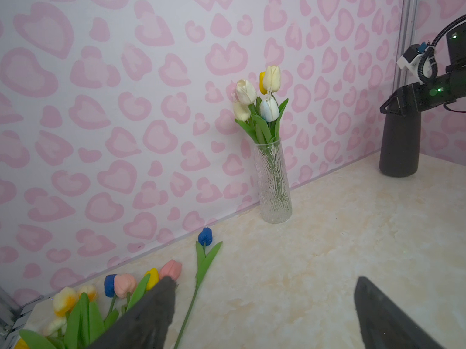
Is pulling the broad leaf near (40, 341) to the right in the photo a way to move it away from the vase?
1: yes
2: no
2
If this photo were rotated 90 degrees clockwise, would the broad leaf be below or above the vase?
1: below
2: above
2
